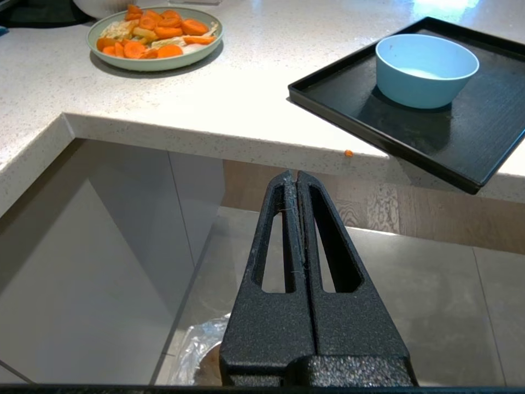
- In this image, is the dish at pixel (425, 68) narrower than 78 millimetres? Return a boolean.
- False
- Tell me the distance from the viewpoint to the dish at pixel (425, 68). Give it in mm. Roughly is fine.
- 474 millimetres.
